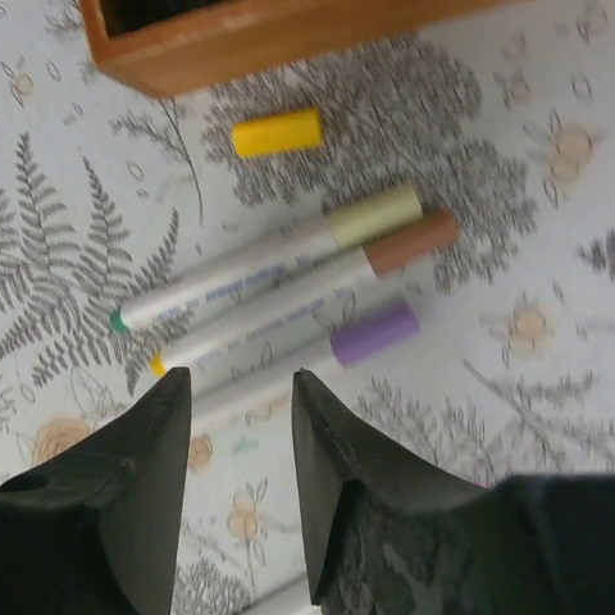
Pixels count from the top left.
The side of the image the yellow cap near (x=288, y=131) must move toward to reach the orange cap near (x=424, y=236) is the right.
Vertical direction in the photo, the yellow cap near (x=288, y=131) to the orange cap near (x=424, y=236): down.
